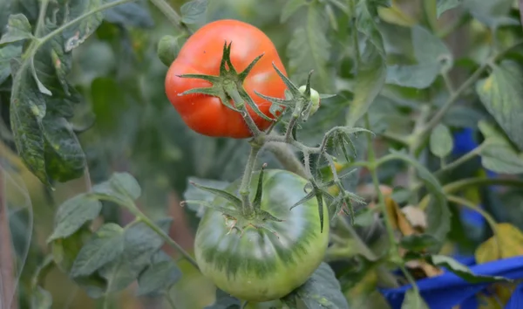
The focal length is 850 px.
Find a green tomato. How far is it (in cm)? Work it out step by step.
Location: (262, 246)
Endpoints: (210, 278), (316, 204)
Apparent size = sqrt((316 - 210)^2 + (278 - 204)^2) = 129 px
Real size ≈ 7.4 cm
Distance = focal length * real size / apparent size = 850 * 7.4 / 129 = 48.8 cm
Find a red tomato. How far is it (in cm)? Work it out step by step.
Location: (209, 65)
Endpoints: (189, 127), (258, 29)
Apparent size = sqrt((258 - 189)^2 + (127 - 29)^2) = 120 px
Real size ≈ 7.0 cm
Distance = focal length * real size / apparent size = 850 * 7.0 / 120 = 49.6 cm
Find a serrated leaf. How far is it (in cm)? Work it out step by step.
Location: (437, 199)
Endpoints: (404, 153), (446, 234)
Apparent size = sqrt((446 - 404)^2 + (234 - 153)^2) = 91 px
Real size ≈ 6.8 cm
Distance = focal length * real size / apparent size = 850 * 6.8 / 91 = 63.5 cm
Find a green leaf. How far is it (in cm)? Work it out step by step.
Location: (29, 121)
Endpoints: (16, 63), (42, 181)
Apparent size = sqrt((42 - 16)^2 + (181 - 63)^2) = 121 px
Real size ≈ 7.3 cm
Distance = focal length * real size / apparent size = 850 * 7.3 / 121 = 51.3 cm
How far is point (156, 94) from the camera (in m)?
0.781
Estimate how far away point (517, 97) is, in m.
0.627
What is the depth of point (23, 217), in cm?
77.5
